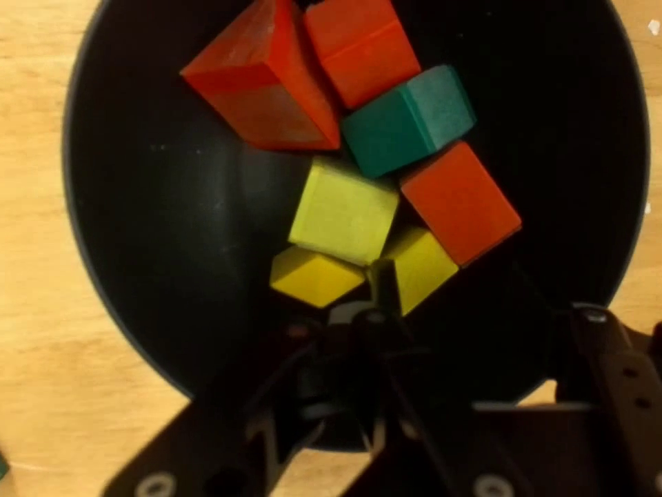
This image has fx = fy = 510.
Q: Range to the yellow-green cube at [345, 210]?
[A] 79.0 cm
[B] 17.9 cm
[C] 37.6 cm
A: B
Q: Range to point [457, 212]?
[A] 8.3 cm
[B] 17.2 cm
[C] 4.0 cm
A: B
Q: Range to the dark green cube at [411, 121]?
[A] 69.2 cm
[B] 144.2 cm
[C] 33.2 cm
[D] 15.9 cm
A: D
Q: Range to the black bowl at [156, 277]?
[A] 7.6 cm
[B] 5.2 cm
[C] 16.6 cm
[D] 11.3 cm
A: C
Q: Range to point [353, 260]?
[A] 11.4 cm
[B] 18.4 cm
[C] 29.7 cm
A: B
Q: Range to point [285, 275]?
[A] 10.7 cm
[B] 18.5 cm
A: B
